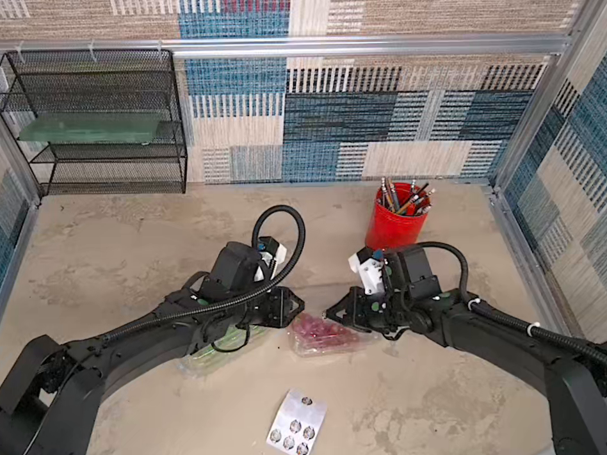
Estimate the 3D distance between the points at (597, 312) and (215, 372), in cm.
74.4
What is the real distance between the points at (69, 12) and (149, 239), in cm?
49.9
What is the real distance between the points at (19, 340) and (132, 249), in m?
0.309
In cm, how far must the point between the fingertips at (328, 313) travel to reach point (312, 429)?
20.2
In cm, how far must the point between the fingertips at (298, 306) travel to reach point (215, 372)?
21.0
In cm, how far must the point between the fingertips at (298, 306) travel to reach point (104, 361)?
43.5
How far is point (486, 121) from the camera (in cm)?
114.2
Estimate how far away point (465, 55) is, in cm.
100.7
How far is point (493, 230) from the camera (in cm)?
114.1
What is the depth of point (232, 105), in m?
1.099
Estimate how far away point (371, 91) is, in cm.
108.1
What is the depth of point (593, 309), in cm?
95.2
